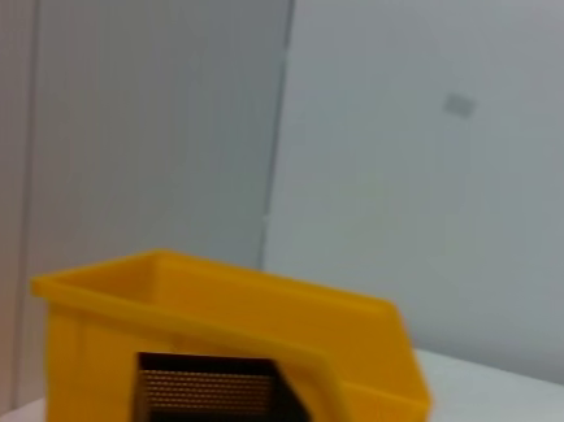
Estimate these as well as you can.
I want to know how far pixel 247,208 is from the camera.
I'd say 89.7 centimetres.
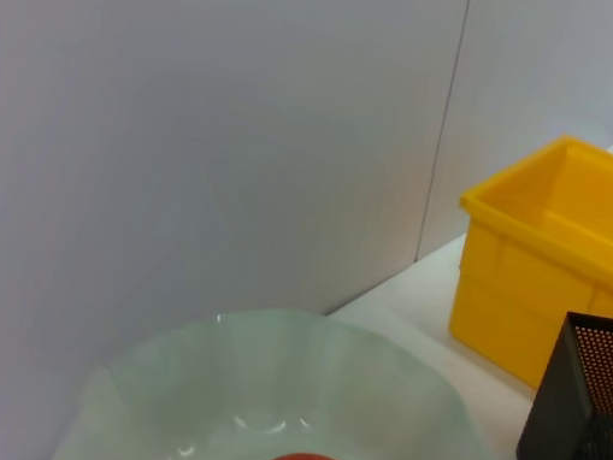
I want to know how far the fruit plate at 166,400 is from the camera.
I'd say 41.3 centimetres.
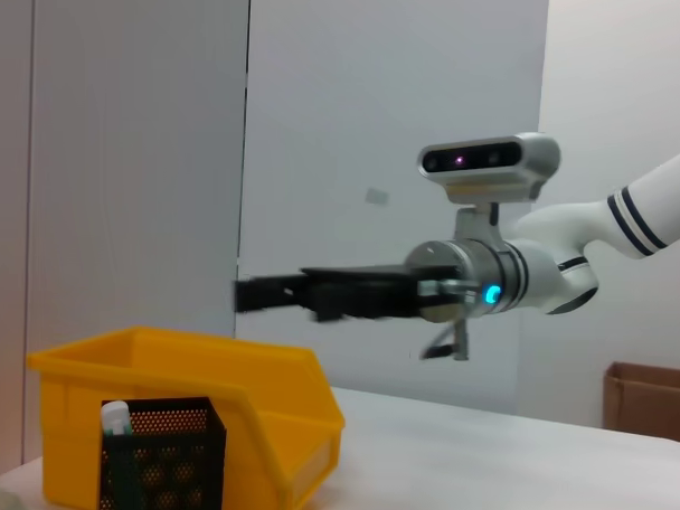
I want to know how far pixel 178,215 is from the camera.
I'd say 82.9 centimetres.
